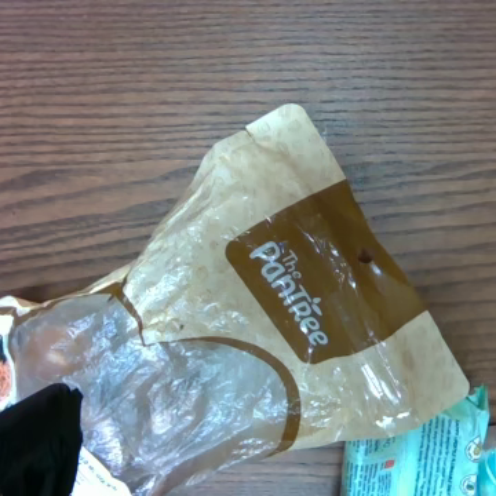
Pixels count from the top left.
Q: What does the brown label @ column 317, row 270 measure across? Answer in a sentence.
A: A grasp on the brown label @ column 317, row 270 requires a jaw opening of about 5.8cm.
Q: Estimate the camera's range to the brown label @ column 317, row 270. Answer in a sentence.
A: The distance from the camera to the brown label @ column 317, row 270 is 19.2cm.
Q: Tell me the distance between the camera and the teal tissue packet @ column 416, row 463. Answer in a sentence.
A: The camera is separated from the teal tissue packet @ column 416, row 463 by 21.9cm.
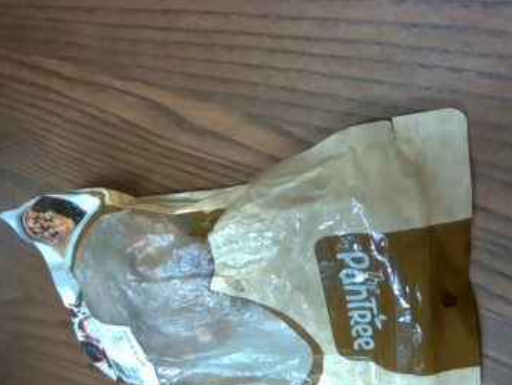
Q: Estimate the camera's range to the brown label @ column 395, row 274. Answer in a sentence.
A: The distance from the camera to the brown label @ column 395, row 274 is 19.9cm.
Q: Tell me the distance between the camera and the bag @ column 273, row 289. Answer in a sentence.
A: The camera is separated from the bag @ column 273, row 289 by 21.4cm.
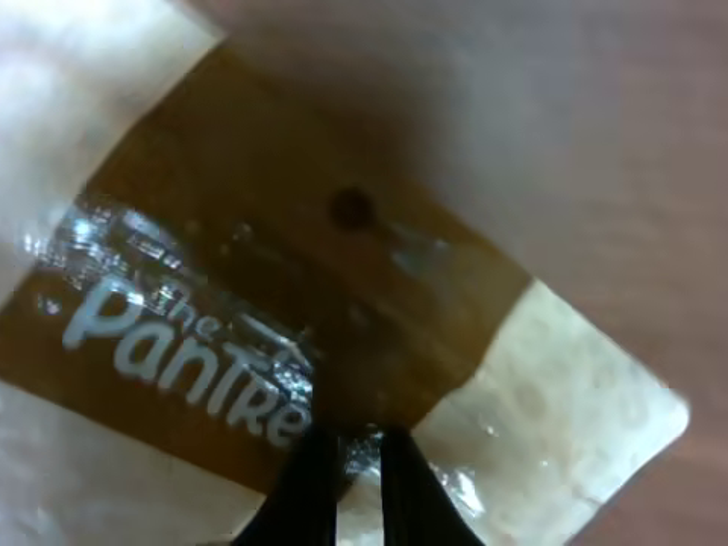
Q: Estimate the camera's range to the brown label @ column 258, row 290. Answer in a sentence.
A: The distance from the camera to the brown label @ column 258, row 290 is 9.0cm.
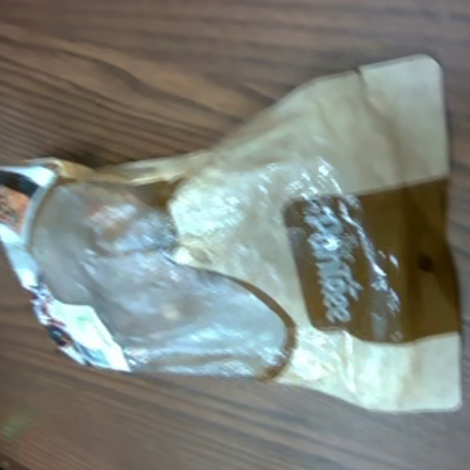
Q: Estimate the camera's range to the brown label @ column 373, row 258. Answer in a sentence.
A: The distance from the camera to the brown label @ column 373, row 258 is 19.7cm.
